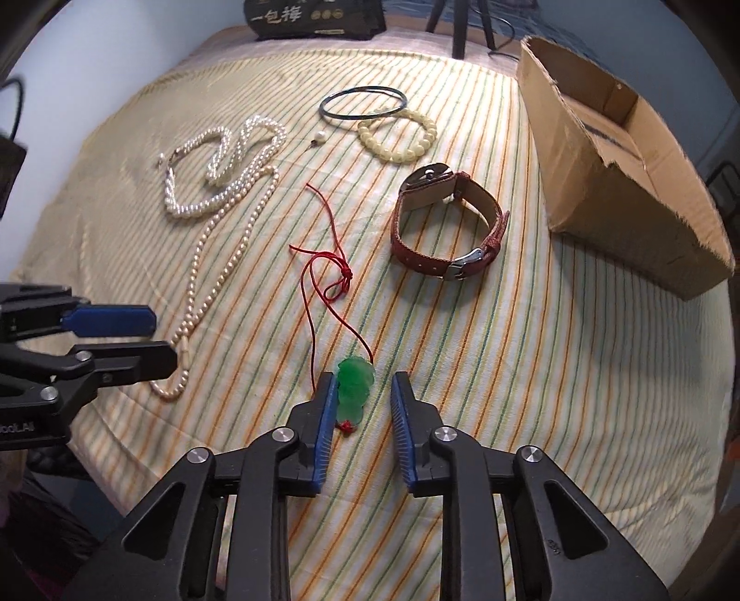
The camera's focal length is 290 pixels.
Quick one: depth of the spot at pixel (577,321)?
The spot at pixel (577,321) sits about 0.122 meters away.
At what distance from the camera does the spot at pixel (438,103) appear?
Depth: 0.186 meters.
Depth of the spot at pixel (174,363) from the viewer?
0.112 meters.
Give me the depth of the spot at pixel (336,498).
It's roughly 0.105 meters from the lens.
